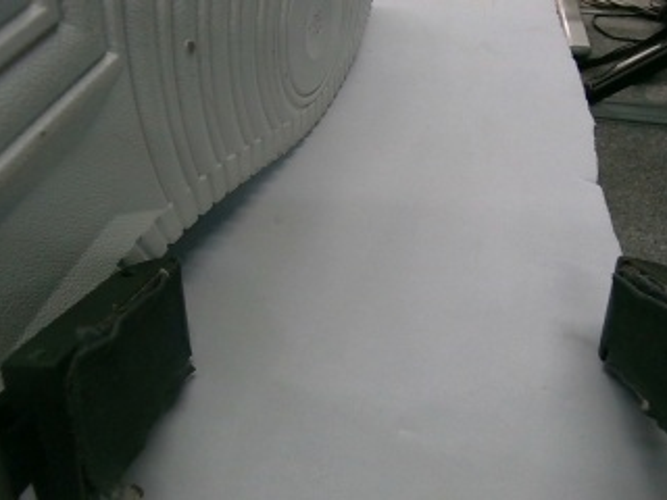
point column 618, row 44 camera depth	132.6cm
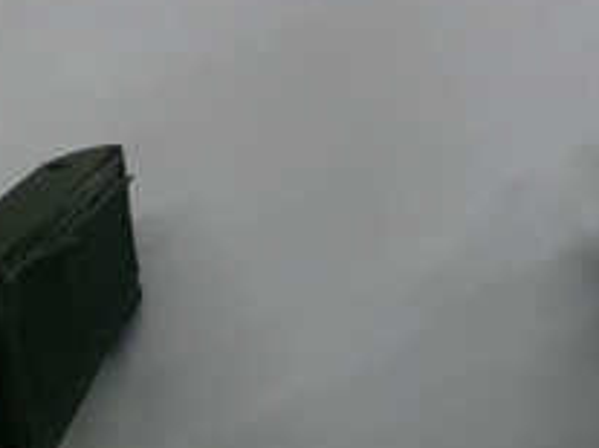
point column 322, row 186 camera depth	11.1cm
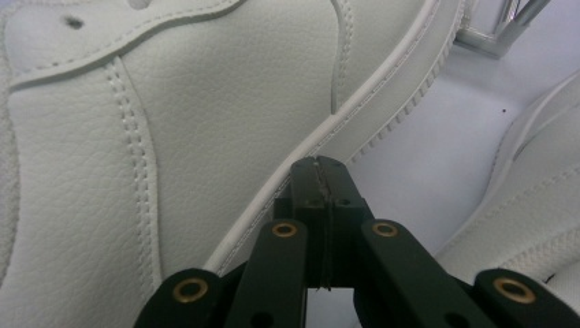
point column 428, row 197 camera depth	17.8cm
